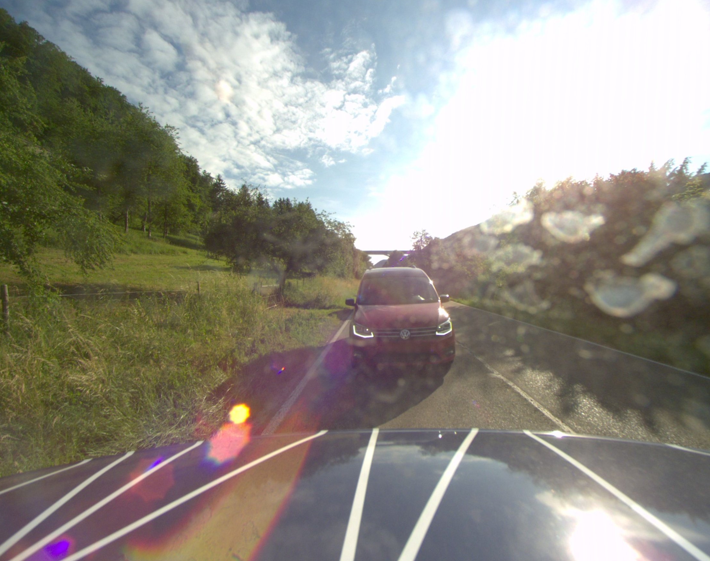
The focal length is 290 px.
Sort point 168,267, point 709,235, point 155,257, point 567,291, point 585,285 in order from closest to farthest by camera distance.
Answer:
point 709,235
point 585,285
point 567,291
point 168,267
point 155,257

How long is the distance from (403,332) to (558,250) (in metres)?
12.8

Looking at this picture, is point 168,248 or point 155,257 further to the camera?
point 168,248

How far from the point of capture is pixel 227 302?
9.70 metres

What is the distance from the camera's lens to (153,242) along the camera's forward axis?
3666cm

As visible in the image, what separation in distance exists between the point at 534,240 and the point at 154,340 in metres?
16.0

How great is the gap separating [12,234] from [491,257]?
93.1ft

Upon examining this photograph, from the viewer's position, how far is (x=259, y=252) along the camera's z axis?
19170 mm

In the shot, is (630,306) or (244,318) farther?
(630,306)

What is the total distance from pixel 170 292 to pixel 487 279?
21650 millimetres

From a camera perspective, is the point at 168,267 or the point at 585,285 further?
the point at 168,267

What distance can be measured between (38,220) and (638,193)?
20.0 meters

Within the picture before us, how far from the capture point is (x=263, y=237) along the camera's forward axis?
1970cm

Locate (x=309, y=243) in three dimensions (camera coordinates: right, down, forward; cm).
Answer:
(-286, -237, 1937)

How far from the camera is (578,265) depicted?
39.6 ft

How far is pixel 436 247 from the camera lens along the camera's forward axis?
2628 inches

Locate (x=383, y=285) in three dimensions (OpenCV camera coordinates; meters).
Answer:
(0.59, 0.10, 5.89)

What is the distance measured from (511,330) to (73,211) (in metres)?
11.9

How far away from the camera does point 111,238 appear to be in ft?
26.9

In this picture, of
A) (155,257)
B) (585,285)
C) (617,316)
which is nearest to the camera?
(617,316)

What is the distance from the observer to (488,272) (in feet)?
86.0

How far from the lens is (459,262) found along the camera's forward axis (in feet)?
94.7

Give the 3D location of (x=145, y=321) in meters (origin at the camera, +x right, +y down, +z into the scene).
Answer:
(-4.28, 0.84, 6.41)
